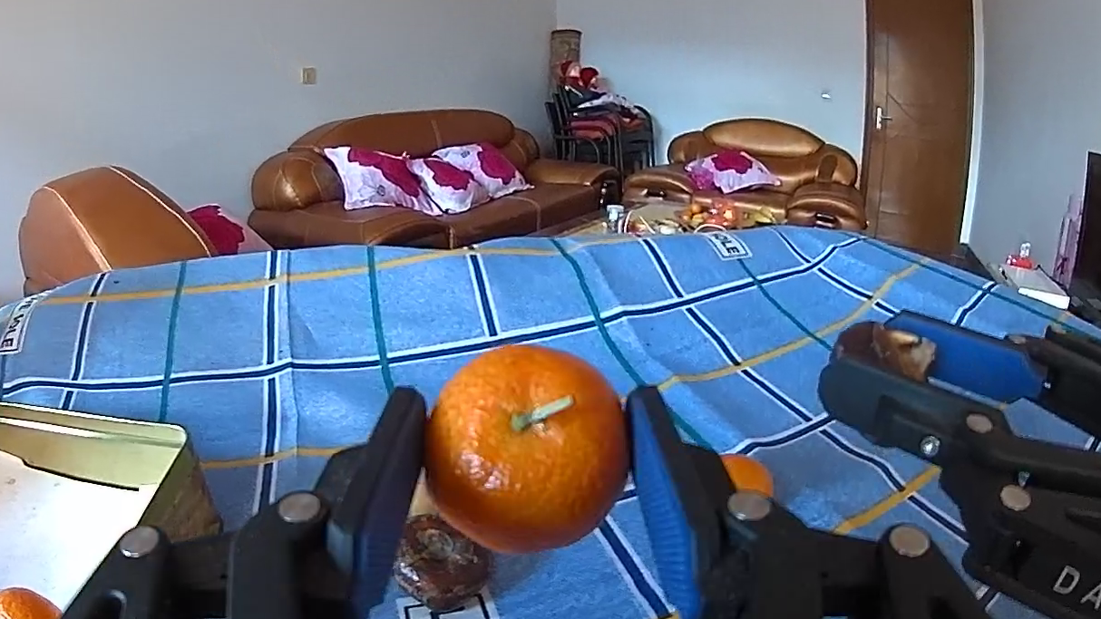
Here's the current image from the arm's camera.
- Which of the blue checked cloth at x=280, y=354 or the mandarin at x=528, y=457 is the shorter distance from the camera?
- the mandarin
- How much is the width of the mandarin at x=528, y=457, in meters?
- approximately 0.040 m
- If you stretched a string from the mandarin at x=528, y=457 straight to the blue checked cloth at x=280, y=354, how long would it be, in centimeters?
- approximately 29.4 cm
